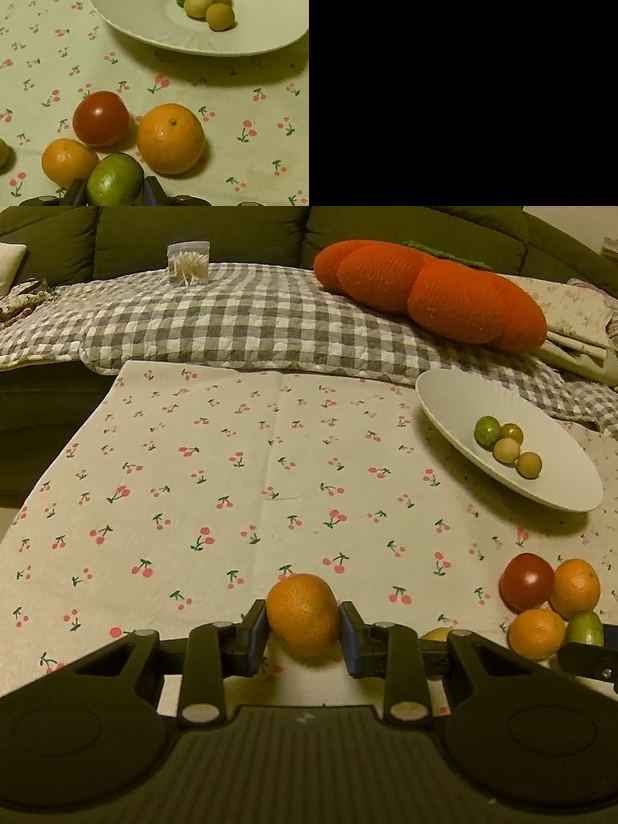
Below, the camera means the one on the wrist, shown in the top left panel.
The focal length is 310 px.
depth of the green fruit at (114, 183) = 5 in
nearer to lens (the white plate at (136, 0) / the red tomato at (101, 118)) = The red tomato
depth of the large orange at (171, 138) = 7 in
